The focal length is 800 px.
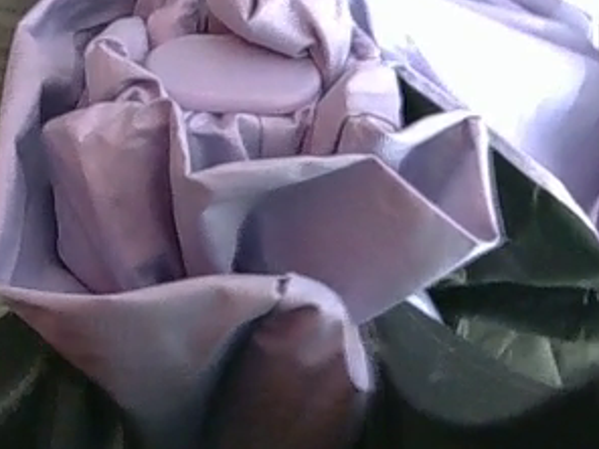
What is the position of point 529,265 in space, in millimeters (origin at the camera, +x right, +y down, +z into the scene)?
(45, 8, 163)

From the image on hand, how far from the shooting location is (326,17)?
115 mm

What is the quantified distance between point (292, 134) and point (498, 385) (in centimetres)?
4.6

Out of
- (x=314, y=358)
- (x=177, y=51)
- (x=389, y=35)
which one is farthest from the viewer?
(x=389, y=35)

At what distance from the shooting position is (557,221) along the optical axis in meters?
0.154

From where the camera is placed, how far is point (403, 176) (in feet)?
0.358

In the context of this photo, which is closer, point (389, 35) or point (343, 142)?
point (343, 142)

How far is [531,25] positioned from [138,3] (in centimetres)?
9.7

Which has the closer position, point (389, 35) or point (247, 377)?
point (247, 377)

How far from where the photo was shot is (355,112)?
109 millimetres

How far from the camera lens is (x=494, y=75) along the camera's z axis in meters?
0.168

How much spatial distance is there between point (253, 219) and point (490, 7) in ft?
0.316

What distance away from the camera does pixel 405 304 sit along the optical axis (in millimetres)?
107

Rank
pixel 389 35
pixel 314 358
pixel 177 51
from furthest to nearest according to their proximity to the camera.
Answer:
1. pixel 389 35
2. pixel 177 51
3. pixel 314 358

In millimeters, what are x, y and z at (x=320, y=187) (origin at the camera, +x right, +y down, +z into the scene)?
(3, -5, 99)

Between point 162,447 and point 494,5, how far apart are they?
12.0 cm

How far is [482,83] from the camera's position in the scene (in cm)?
16.6

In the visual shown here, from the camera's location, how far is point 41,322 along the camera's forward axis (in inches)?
3.56

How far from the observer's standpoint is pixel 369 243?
10.1 centimetres

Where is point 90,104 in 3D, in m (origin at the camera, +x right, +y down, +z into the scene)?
(-0.029, -0.017, 0.108)

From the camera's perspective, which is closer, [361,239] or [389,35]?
[361,239]

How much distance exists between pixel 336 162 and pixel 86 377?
1.54 inches
